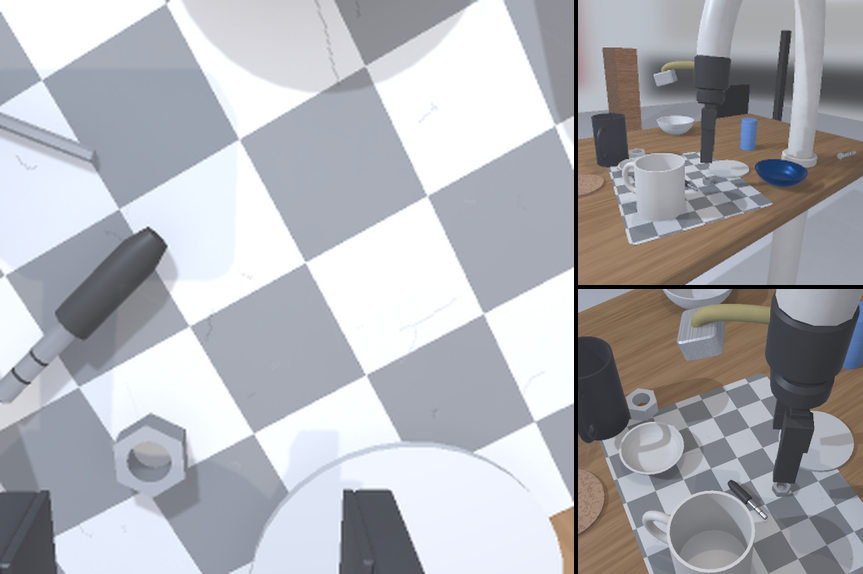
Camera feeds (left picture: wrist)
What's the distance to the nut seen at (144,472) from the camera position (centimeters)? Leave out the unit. 20.5
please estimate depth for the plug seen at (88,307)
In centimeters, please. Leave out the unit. 19.0
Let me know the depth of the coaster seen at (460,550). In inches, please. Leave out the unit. 8.4
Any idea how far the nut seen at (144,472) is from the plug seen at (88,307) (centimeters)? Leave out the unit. 5.2
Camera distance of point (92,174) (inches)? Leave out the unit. 7.7
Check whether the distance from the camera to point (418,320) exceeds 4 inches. Yes
